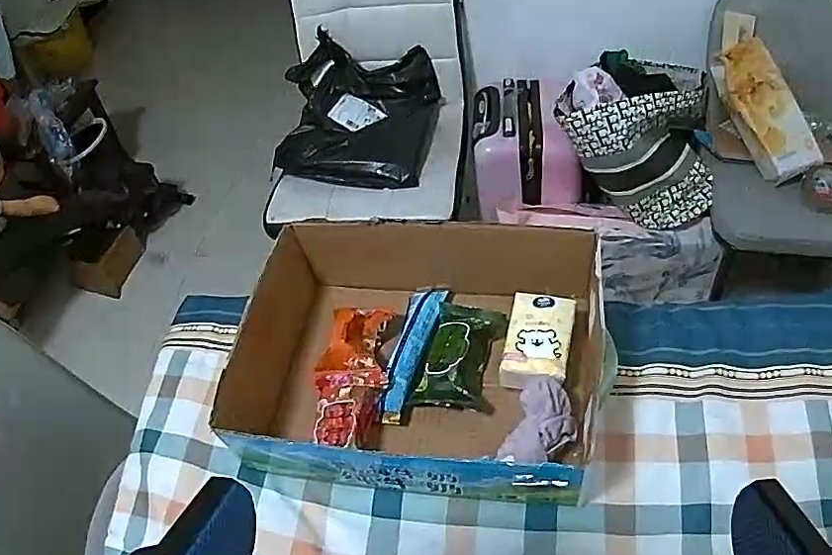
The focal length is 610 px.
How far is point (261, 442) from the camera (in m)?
0.476
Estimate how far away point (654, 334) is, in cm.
63.1
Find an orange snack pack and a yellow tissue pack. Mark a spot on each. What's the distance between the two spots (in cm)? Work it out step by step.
Orange snack pack: at (351, 337), depth: about 60.5 cm
Yellow tissue pack: at (543, 337), depth: about 57.8 cm
Gap in the image plane: about 19.0 cm
Depth gap = 60.5 - 57.8 = 2.7 cm
Total distance = sqrt(gap in the image plane^2 + depth gap^2) = sqrt(19.0^2 + 2.7^2) = 19.2 cm
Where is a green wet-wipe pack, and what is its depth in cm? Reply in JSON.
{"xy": [461, 358], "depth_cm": 57.6}
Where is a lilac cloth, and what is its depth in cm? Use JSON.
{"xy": [546, 417], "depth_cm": 52.8}
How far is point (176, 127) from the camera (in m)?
2.240
